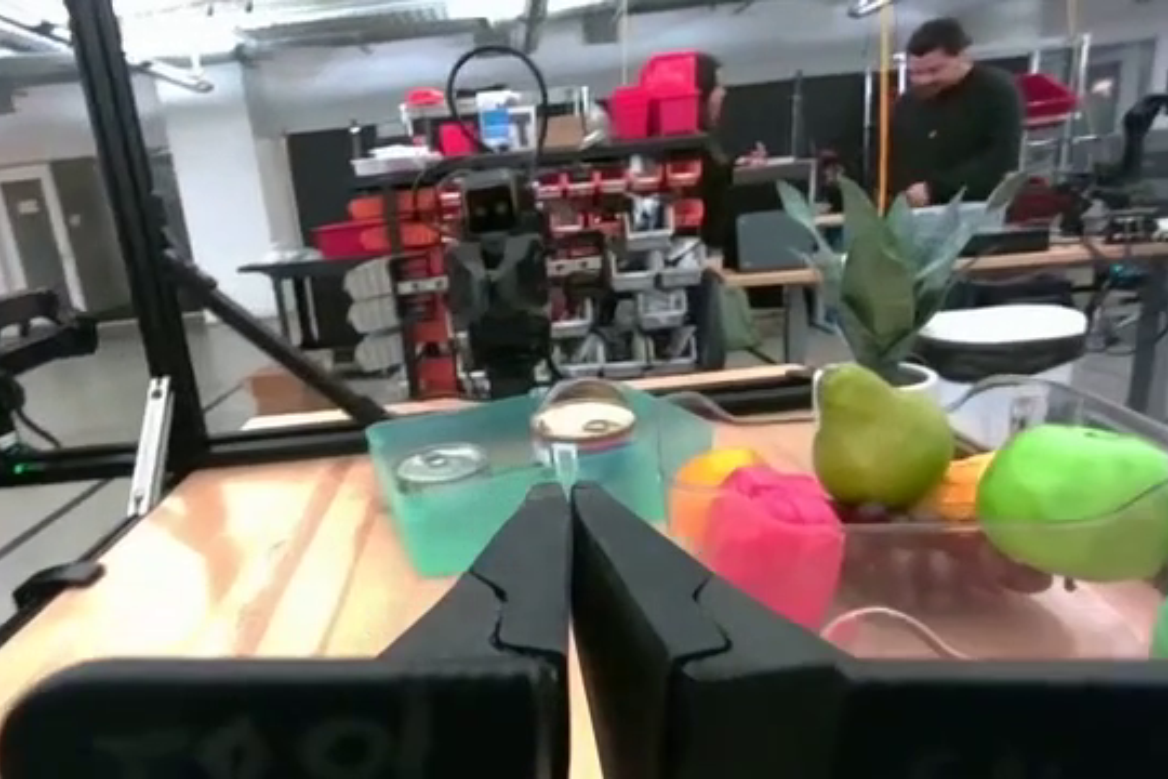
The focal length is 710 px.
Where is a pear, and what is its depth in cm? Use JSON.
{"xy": [883, 442], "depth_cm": 40.2}
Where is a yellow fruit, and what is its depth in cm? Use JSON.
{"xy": [695, 490], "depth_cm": 39.4}
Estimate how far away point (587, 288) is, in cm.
229.0
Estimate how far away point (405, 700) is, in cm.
3.5
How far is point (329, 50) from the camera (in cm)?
449.6
